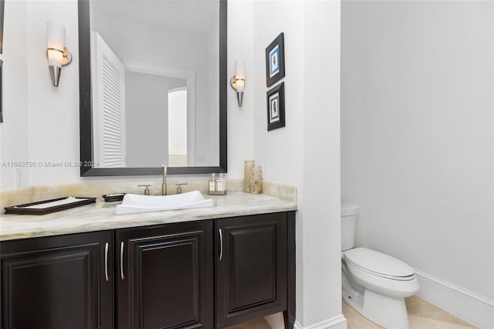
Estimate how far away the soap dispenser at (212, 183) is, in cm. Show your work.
Edges: (213, 172), (211, 194)
Real size ≈ 16.1 cm
Size in pixels = √((213 - 211)² + (194 - 172)²) = 22 px
Focal length ≈ 230 px
Distance = focal length · real size / size in pixels = 230 · 16.1 / 22 = 168.3 cm
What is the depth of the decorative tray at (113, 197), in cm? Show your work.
Edges: (101, 196), (125, 194)
Real size ≈ 14.4 cm
Size in pixels = √((125 - 101)² + (196 - 194)²) = 24 px
Distance = focal length · real size / size in pixels = 230 · 14.4 / 24 = 138.0 cm
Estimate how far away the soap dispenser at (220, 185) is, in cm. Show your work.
Edges: (220, 172), (221, 195)
Real size ≈ 16.3 cm
Size in pixels = √((221 - 220)² + (195 - 172)²) = 23 px
Distance = focal length · real size / size in pixels = 230 · 16.3 / 23 = 163.0 cm
